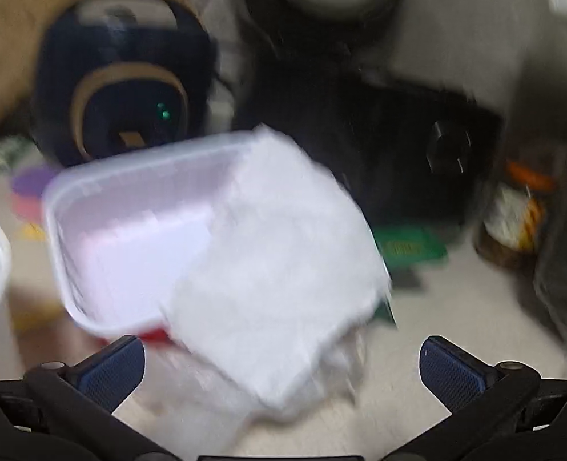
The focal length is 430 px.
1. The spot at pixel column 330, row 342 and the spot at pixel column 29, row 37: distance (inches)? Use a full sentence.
Going straight from the spot at pixel column 330, row 342 to the spot at pixel column 29, row 37 covers 20.7 inches.
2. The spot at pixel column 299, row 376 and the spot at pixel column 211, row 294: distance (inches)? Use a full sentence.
Going straight from the spot at pixel column 299, row 376 to the spot at pixel column 211, row 294 covers 2.3 inches.
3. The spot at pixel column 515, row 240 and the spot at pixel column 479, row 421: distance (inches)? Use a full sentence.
Going straight from the spot at pixel column 515, row 240 to the spot at pixel column 479, row 421 covers 16.3 inches.
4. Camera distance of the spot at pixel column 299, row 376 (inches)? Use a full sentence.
In this image, the depth of the spot at pixel column 299, row 376 is roughly 6.9 inches.
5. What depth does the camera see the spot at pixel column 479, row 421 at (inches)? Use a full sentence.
From where the picture was taken, the spot at pixel column 479, row 421 is about 2.6 inches away.
